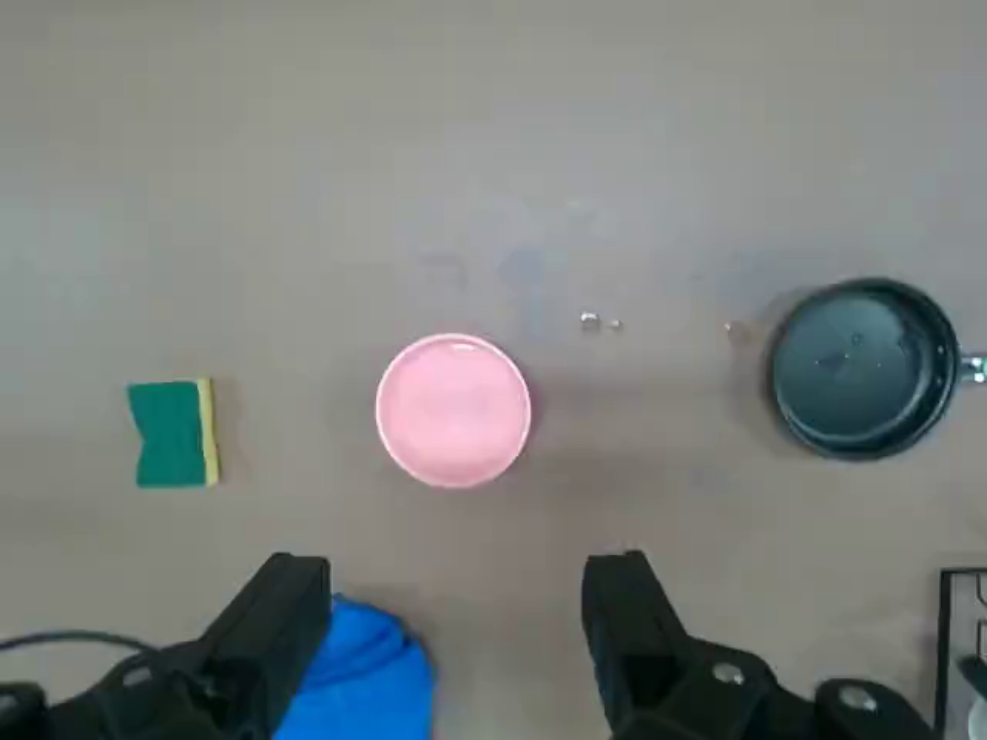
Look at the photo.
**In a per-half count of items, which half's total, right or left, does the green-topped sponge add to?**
left

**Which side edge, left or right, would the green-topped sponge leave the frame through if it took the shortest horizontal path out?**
left

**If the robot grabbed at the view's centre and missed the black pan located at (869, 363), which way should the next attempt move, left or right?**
right

